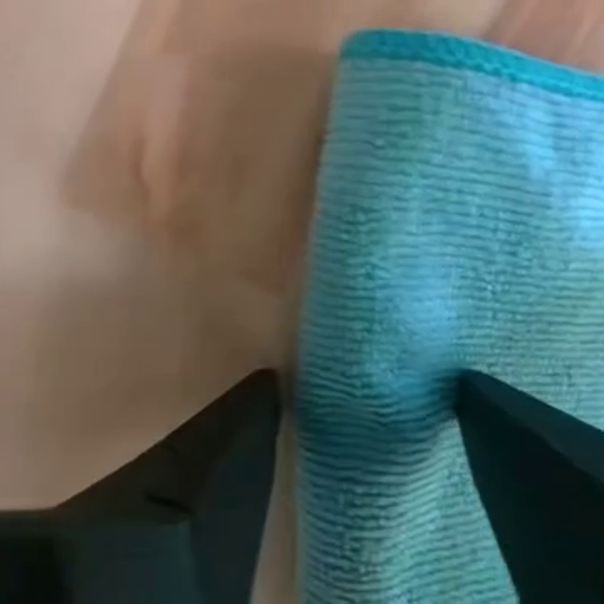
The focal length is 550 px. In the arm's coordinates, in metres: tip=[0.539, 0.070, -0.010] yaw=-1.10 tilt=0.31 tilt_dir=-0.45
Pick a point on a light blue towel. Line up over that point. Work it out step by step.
Light blue towel: pixel (591, 235)
Where the gripper would land: (383, 396)
Offset right in the picture ≈ 0.039 m
Offset up in the picture ≈ 0.033 m
Picture right, in the arm's axes = (cos(yaw), sin(yaw)) = (cos(-1.10), sin(-1.10)) = (0.454, -0.891)
Picture up, in the arm's axes = (-sin(yaw), cos(yaw)) = (0.891, 0.454)
Move = offset right × picture right + offset up × picture up = 0.039 × (0.454, -0.891) + 0.033 × (0.891, 0.454) = (0.047, -0.020) m
Goal = tip + move = (0.539, 0.070) + (0.047, -0.020) = (0.586, 0.050) m
Distance to move = √(0.047² + (-0.020)²) = 0.051 m
Lined up already (within 0.02 m)? 0.051 ≥ 0.02, so no
